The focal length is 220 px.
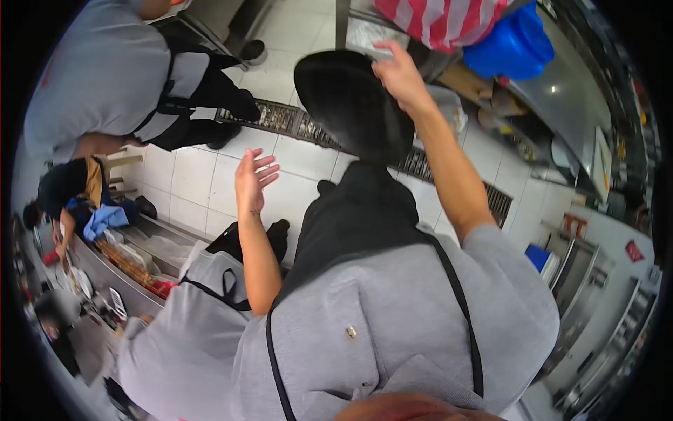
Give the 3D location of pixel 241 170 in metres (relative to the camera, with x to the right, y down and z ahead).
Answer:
(-0.196, -0.089, 0.385)

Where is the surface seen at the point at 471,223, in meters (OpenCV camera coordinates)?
(0.215, 0.013, 0.307)

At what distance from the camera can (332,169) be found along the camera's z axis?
1.327 meters

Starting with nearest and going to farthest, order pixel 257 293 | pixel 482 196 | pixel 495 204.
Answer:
pixel 482 196 → pixel 257 293 → pixel 495 204

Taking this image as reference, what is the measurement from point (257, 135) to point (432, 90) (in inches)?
41.90

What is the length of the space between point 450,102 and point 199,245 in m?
1.434

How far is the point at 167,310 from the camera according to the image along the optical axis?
403 mm

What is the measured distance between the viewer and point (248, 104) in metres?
1.182

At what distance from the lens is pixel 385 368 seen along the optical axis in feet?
0.456

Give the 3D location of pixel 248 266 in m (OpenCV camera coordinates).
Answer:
(-0.184, 0.101, 0.393)

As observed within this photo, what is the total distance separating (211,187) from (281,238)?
0.660 metres

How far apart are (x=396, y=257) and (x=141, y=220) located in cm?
202.2

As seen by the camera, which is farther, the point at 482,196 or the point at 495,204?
the point at 495,204

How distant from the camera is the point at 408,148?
0.487m

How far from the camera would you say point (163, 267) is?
88.5cm

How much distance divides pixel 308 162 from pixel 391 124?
967 mm

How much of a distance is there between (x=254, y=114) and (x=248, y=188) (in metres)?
1.104

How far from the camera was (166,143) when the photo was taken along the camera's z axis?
71.5 centimetres

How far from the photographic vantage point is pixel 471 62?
0.387 meters

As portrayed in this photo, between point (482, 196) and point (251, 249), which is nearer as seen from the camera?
point (482, 196)

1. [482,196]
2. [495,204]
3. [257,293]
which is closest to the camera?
[482,196]

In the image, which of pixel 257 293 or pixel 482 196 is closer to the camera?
pixel 482 196

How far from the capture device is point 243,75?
3.648 feet
